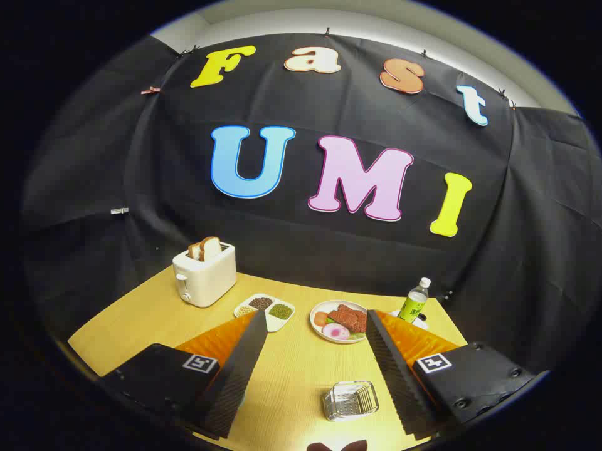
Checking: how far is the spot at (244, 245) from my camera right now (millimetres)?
Its depth is about 759 millimetres.
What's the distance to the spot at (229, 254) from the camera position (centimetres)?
The depth is 66.1 centimetres.
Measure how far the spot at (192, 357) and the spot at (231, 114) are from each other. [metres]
I get 0.777 metres.
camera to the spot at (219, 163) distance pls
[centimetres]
That's 66.7 centimetres.
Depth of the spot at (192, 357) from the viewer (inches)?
2.6 inches from the camera.
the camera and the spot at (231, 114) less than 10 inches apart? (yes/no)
No
